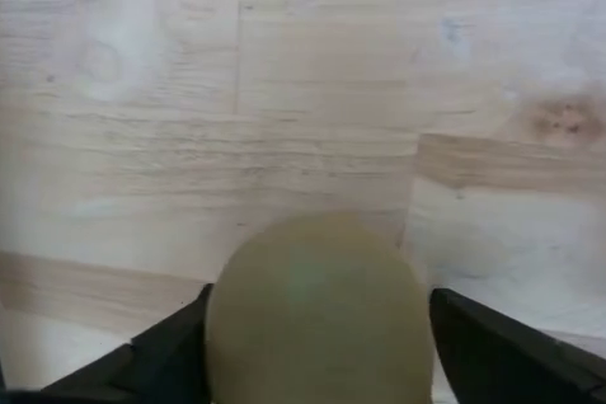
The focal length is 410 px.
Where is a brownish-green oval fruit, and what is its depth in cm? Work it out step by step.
Position in the image: (319, 350)
Opposite edges: (206, 335), (430, 335)
Span in the image = 430 - 206 = 224 px
Actual span ≈ 4.9 cm
Distance = focal length * actual span / span in the image = 410 * 4.9 / 224 = 9.0 cm
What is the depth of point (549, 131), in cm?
9.2
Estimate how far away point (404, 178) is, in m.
0.10
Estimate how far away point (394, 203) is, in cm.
10.6
